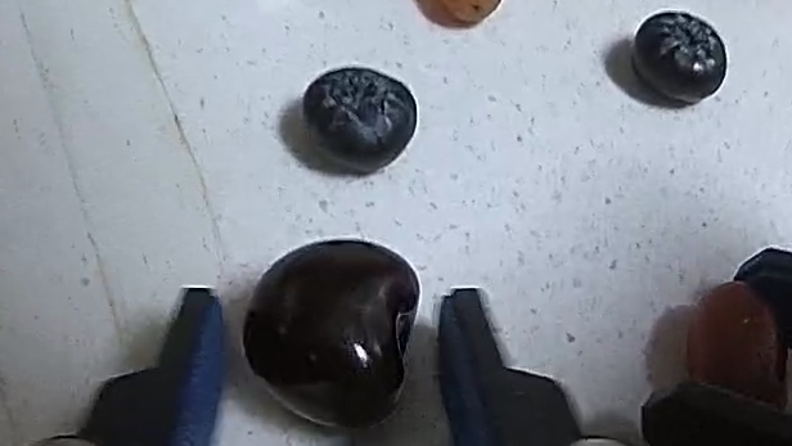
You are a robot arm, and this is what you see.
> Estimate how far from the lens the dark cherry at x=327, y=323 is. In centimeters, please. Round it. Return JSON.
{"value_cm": 11}
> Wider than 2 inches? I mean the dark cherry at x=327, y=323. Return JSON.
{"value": false}
